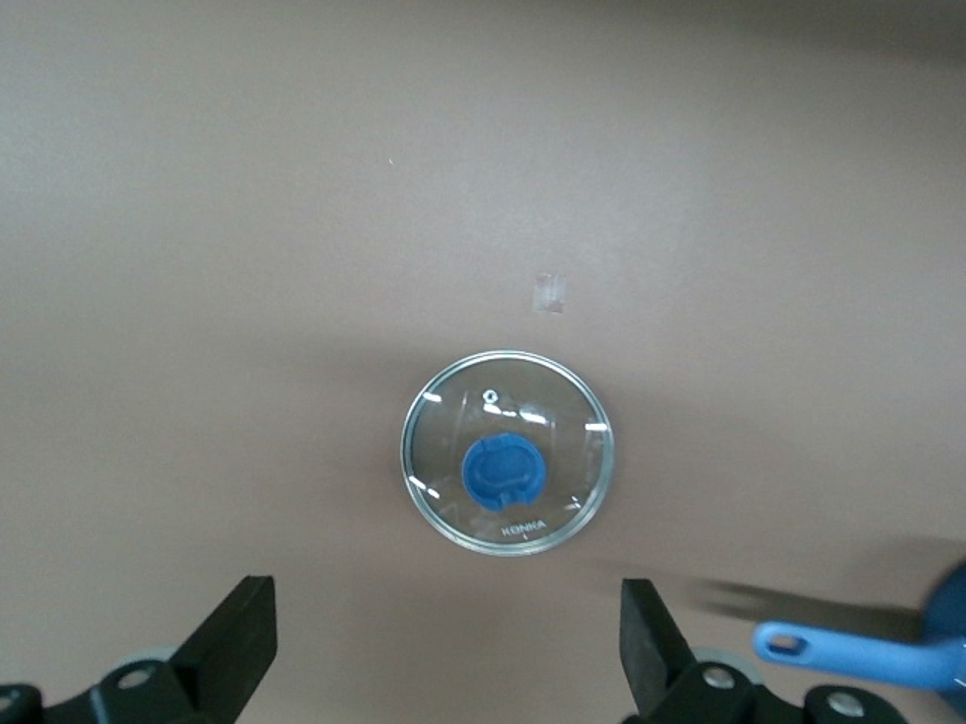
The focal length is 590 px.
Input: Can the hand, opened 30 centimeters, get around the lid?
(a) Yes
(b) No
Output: a
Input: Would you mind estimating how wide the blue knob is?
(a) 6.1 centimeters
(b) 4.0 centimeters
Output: a
